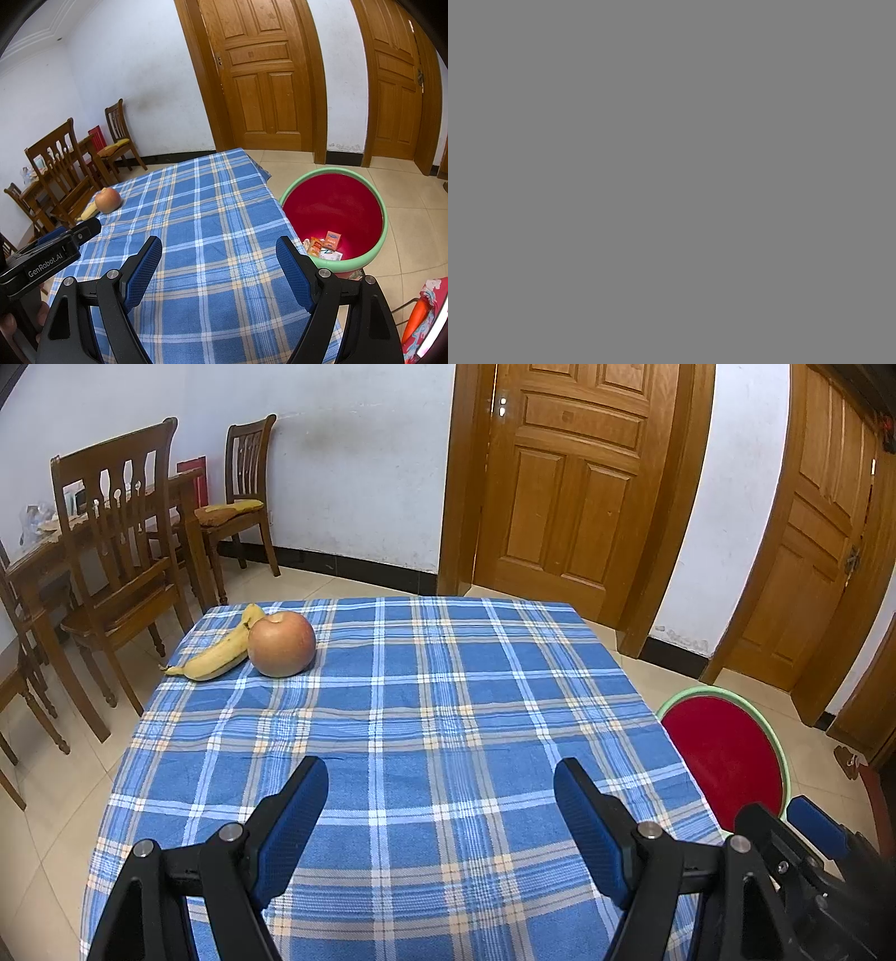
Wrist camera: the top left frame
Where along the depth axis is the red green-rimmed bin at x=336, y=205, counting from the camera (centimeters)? 37.6 centimeters
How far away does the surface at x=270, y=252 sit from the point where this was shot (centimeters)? 22.9 centimeters
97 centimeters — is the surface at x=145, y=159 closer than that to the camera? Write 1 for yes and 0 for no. 0
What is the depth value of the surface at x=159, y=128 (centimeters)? 163.8 centimeters
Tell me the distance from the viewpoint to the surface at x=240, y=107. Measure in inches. 56.9 inches
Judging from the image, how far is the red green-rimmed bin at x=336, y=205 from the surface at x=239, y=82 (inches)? 53.3 inches
